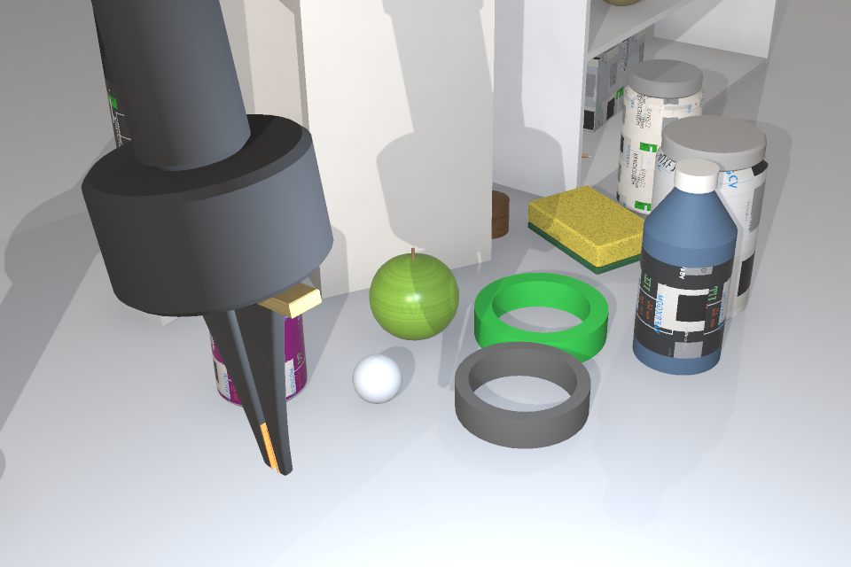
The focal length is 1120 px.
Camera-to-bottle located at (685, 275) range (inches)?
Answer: I'd estimate 30.9 in.
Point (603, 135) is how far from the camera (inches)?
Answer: Roughly 47.1 in from the viewpoint.
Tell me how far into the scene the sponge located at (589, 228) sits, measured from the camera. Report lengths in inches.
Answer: About 38.3 in.
